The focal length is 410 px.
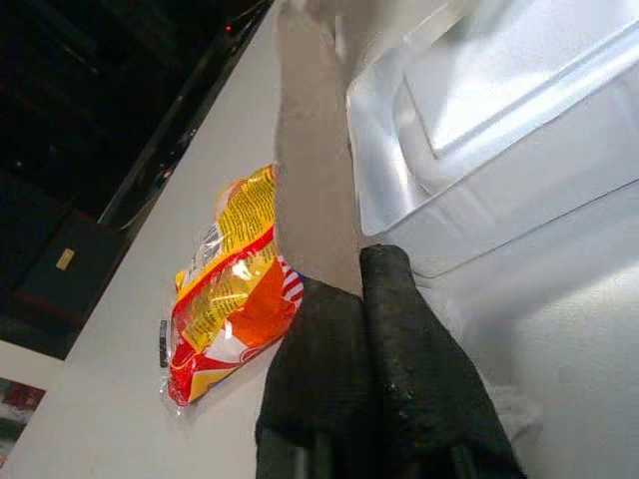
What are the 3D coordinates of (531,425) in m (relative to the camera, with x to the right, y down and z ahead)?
(0.048, 0.040, 0.090)

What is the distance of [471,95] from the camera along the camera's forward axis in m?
0.12

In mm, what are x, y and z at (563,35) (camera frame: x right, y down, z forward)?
(65, -55, 104)

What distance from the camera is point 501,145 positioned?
0.11 metres

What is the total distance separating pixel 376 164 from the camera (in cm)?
15.6

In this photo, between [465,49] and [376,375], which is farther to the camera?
[465,49]

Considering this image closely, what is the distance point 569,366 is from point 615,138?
0.184 feet

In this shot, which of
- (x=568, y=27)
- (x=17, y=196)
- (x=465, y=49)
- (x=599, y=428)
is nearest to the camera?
(x=599, y=428)

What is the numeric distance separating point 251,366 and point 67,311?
86.5 centimetres

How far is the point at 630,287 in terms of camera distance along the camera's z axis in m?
0.09

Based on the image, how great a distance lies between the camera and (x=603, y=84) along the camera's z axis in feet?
0.29

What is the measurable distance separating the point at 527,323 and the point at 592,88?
5.9 centimetres

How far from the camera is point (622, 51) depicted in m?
0.09

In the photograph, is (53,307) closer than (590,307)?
No

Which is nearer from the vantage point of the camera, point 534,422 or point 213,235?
point 534,422

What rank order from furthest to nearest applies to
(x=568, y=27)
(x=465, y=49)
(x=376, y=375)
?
(x=465, y=49) → (x=568, y=27) → (x=376, y=375)

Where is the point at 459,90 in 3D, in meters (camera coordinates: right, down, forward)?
(0.044, -0.048, 0.125)

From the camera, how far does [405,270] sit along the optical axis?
0.08m

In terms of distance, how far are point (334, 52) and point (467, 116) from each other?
0.155 feet

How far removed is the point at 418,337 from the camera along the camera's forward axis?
0.06 metres

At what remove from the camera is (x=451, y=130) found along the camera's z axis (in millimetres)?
118

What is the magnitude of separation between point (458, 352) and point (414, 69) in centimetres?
11.6
